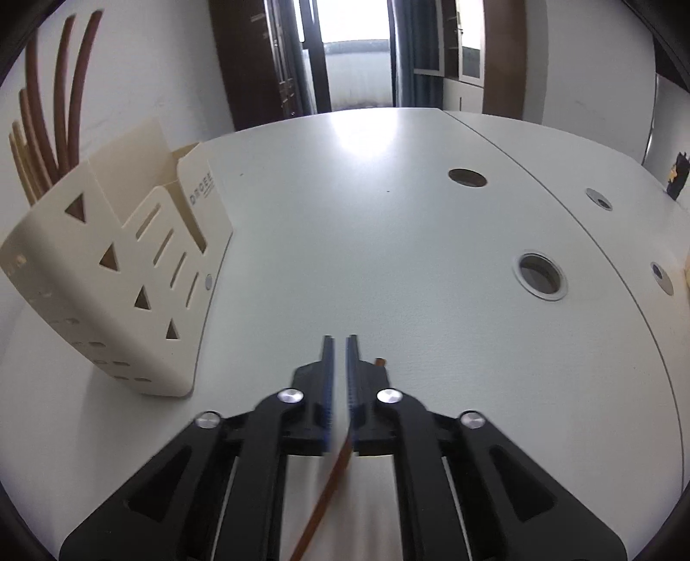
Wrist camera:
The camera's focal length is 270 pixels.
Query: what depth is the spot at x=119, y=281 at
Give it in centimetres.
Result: From where the picture was taken, the spot at x=119, y=281 is about 9.6 centimetres away.
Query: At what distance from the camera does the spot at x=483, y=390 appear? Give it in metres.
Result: The distance between the lens and the spot at x=483, y=390 is 0.132 metres.
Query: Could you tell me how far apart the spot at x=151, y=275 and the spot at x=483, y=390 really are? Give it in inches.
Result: The distance separating the spot at x=151, y=275 and the spot at x=483, y=390 is roughly 8.1 inches.
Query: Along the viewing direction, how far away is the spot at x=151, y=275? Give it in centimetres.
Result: In camera coordinates, the spot at x=151, y=275 has a depth of 12.4 centimetres.
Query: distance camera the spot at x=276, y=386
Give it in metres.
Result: In camera coordinates, the spot at x=276, y=386 has a depth of 0.149 metres.
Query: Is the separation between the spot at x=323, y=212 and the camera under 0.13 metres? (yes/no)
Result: No.
